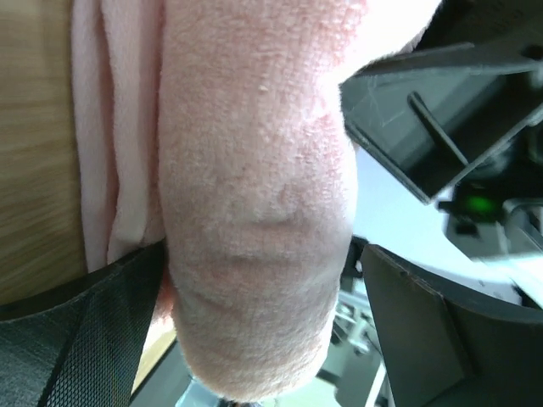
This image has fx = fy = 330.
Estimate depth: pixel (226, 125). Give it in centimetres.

9.0 centimetres.

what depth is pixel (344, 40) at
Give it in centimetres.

9.1 centimetres.

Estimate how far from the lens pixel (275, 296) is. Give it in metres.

0.112 metres.

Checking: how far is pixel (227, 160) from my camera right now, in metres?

0.093 metres.

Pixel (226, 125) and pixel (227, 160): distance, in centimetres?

1.0 centimetres.

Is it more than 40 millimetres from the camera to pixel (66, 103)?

Yes.

